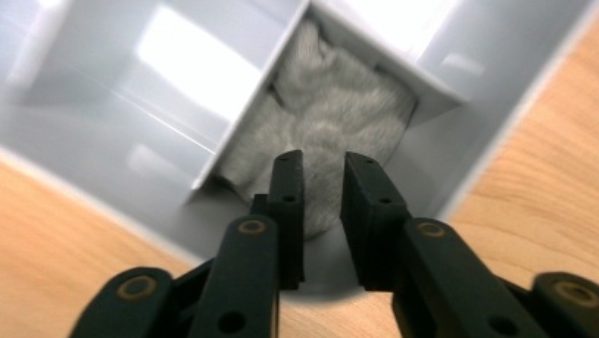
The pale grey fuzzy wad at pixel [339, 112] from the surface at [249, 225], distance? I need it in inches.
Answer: 2.7 inches
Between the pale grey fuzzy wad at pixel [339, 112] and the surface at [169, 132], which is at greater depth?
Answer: the surface at [169, 132]
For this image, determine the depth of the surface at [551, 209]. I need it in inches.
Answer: 6.7 inches
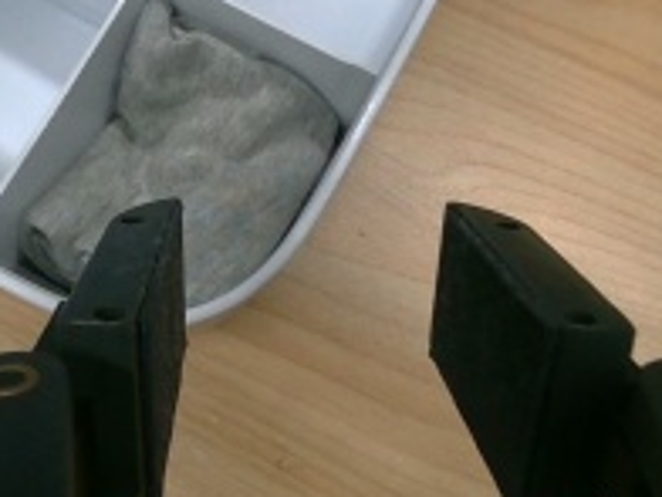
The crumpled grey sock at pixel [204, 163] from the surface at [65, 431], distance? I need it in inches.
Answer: 4.8 inches
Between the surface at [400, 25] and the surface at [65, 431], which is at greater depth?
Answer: the surface at [400, 25]
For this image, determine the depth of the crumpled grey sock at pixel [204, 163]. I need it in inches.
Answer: 7.0 inches
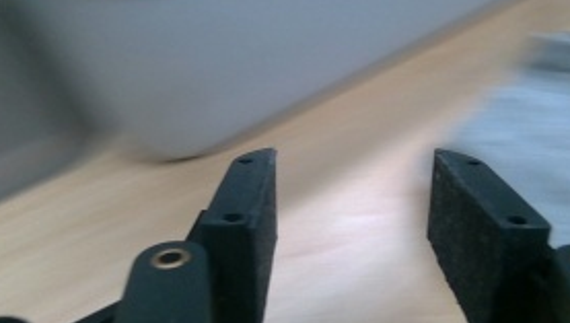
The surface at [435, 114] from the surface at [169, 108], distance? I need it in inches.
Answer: 4.7 inches
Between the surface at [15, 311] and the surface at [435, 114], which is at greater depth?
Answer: the surface at [435, 114]
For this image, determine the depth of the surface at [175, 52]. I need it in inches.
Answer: 5.7 inches
